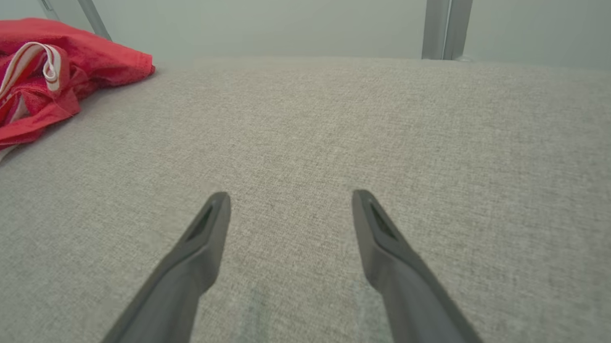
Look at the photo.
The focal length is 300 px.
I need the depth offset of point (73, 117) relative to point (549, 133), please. roughly 13cm
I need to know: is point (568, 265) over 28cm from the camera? no
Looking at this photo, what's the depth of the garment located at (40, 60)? roughly 29cm
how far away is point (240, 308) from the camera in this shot roughly 13cm
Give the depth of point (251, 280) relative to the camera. roughly 14cm
